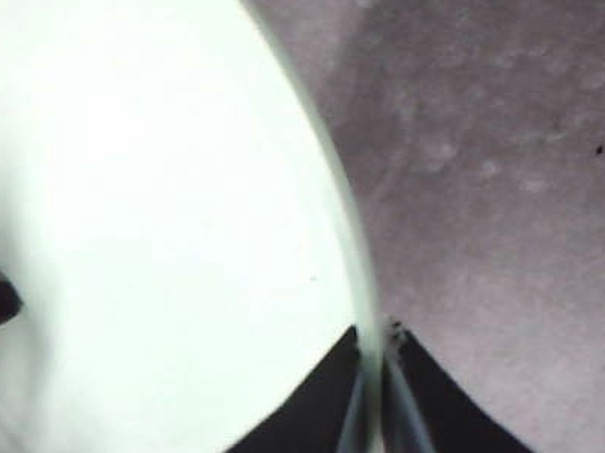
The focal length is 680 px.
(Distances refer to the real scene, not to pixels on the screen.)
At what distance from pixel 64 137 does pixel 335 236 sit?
0.096 metres

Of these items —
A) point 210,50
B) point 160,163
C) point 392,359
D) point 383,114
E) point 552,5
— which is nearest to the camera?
point 392,359

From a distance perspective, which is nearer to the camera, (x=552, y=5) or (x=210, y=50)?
(x=210, y=50)

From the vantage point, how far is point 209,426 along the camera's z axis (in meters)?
0.180

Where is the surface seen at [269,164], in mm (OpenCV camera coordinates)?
(-7, -13, 141)

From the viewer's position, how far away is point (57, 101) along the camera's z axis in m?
0.175

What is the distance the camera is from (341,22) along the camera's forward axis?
0.371 metres

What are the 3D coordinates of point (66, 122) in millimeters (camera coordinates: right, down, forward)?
(-57, -26, 176)

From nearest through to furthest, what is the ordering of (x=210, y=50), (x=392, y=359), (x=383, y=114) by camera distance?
1. (x=392, y=359)
2. (x=210, y=50)
3. (x=383, y=114)

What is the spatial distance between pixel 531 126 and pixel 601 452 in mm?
165

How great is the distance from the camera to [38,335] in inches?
8.37

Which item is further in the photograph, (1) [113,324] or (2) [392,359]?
(1) [113,324]

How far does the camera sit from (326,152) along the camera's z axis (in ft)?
0.347

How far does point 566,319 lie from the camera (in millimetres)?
330

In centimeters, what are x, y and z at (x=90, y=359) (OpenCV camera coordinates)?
(-5.9, 3.7, 20.4)

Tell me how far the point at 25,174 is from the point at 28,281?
0.113 feet

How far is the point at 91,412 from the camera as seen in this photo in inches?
8.12

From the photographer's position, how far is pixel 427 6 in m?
0.350

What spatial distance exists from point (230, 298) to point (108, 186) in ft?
0.141

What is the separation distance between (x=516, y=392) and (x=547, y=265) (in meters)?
0.068

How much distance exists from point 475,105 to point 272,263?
22.5 cm

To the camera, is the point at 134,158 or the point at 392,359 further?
the point at 134,158

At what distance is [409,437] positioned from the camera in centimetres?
9.5
